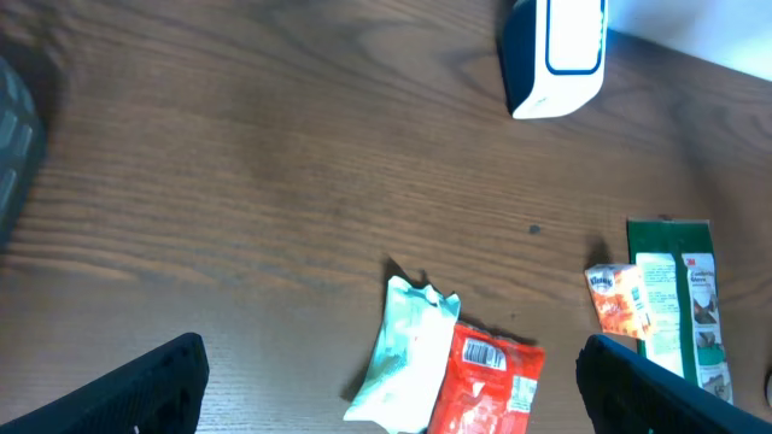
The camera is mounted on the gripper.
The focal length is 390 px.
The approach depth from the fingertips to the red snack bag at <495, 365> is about 8 in.
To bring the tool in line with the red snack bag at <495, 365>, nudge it right.
